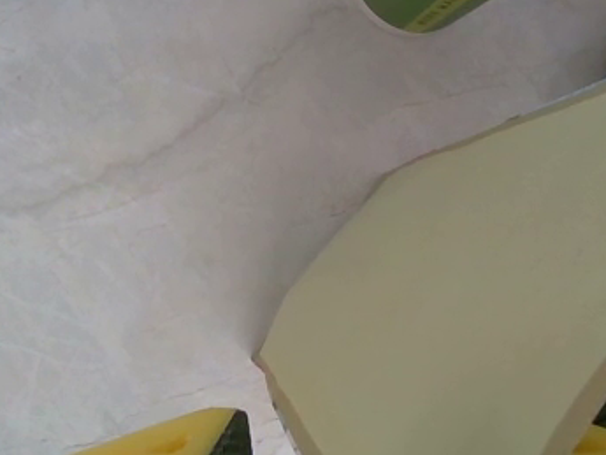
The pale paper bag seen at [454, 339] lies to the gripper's right.
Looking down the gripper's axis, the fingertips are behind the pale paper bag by 0.7 inches.
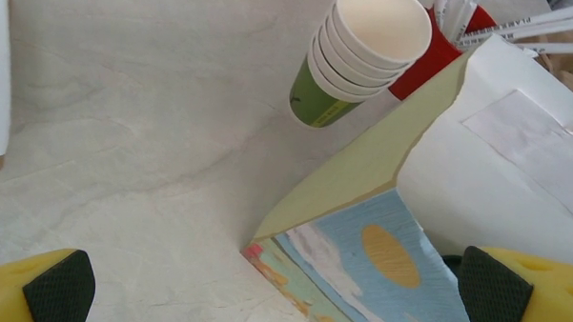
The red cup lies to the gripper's right.
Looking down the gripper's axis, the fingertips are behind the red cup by 14.7 inches.
